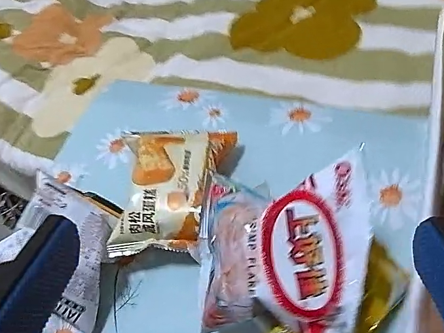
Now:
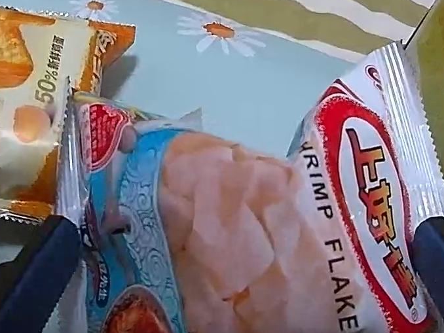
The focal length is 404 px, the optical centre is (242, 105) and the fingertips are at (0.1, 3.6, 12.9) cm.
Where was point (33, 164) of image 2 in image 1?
[179, 221]
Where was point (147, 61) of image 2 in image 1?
[250, 147]
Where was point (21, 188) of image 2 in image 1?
[174, 233]
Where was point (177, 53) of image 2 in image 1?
[268, 138]
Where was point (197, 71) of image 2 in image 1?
[281, 148]
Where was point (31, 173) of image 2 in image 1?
[178, 225]
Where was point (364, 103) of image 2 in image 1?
[316, 190]
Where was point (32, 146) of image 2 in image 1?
[177, 212]
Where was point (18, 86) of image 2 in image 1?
[167, 181]
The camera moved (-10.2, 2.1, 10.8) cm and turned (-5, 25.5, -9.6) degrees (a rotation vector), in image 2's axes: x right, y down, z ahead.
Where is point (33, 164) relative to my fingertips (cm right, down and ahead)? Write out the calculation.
Match in image 1: (179, 221)
Lens distortion: too large to triangulate
Estimated depth ≈ 13.6 cm
Right of the camera ≈ -7.9 cm
Down from the camera ≈ 2.2 cm
Offset = (right, down, depth) − fingertips = (-7.9, 2.2, 13.6) − (0.1, 3.6, 12.9) = (-8.0, -1.4, 0.7) cm
Would the fingertips close on that exact spot? no
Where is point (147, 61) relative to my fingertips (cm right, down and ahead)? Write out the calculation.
Match in image 1: (250, 147)
Lens distortion: small
With the camera's turn undone = (250, 147) rotated by (5, -25.5, 9.6) degrees = (55, 98)
Parallax in x = 55 − 147 = -92 px
Pixels from centre = 55 − 242 = -187 px
Depth = (focal length × move right − pixels from centre × move ahead) / parallax = (404 × (-10.2) − (-187) × 10.8) / (-92) = (-4120.8 − (-2019.6)) / (-92) = -2101.2 / (-92) = 22.8 cm
Right of the camera = (x − centre x) × depth / focal length = (147 − 242) × 22.8 / 404 = -5.4 cm
Down from the camera = (y − centre y) × depth / focal length = (61 − 105) × 22.8 / 404 = -2.5 cm
Offset = (right, down, depth) − fingertips = (-5.4, -2.5, 22.8) − (0.1, 3.6, 12.9) = (-5.5, -6.1, 9.9) cm
Would the fingertips close on that exact spot? no
